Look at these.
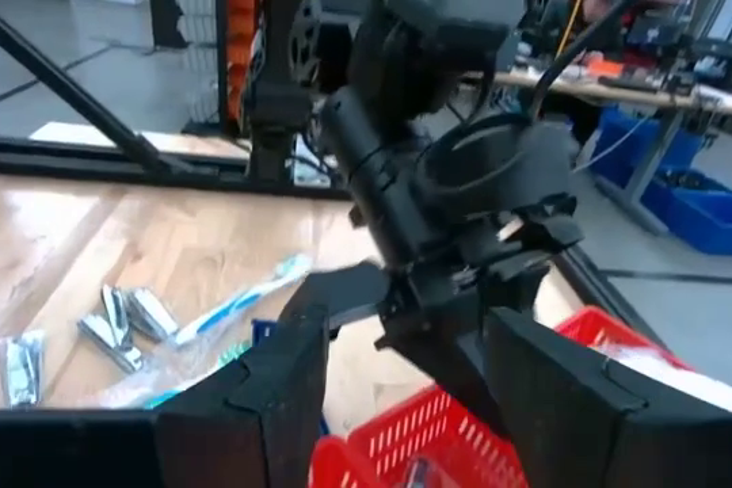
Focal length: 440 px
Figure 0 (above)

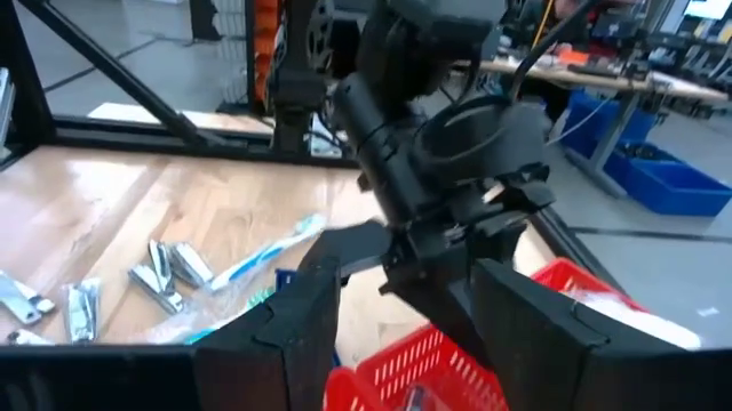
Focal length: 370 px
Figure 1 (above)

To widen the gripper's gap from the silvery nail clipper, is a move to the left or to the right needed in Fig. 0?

right

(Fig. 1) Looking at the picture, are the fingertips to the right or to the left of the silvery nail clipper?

right

